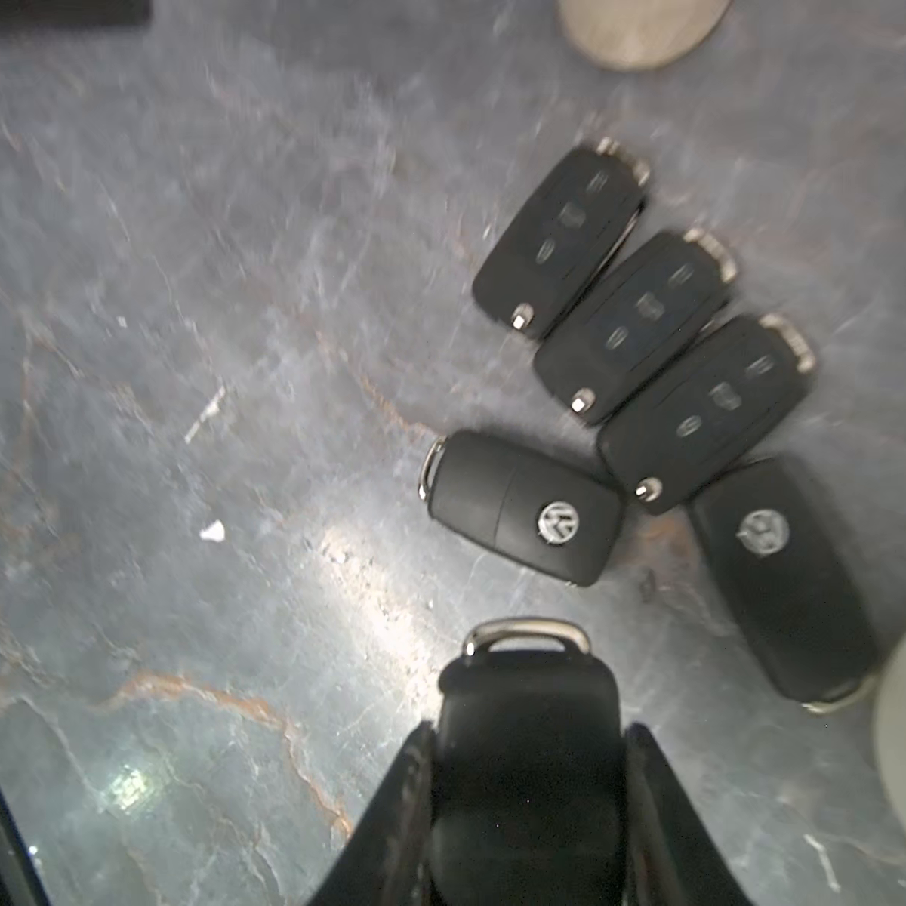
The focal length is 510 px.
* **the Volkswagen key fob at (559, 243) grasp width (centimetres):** 3.3
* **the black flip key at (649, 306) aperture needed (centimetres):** 3.3
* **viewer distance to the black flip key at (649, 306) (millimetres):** 159
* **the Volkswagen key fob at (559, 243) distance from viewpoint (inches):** 6.6
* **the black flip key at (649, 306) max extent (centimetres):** 7.2
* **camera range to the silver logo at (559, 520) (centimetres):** 15.8
